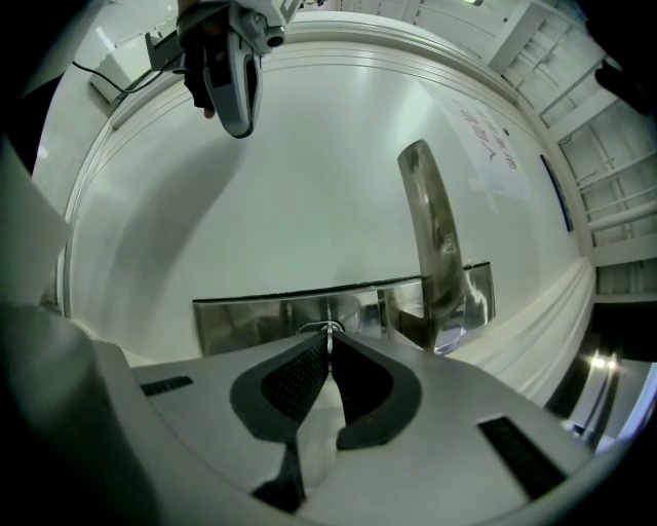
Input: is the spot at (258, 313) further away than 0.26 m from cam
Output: No.
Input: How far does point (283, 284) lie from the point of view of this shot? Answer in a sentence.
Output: It's 0.135 m away.
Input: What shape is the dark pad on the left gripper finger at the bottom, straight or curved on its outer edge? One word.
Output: Curved
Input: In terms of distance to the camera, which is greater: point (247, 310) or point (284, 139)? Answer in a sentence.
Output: I think point (284, 139).
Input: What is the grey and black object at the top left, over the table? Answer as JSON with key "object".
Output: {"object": "robot gripper"}
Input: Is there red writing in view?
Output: Yes, at upper right.
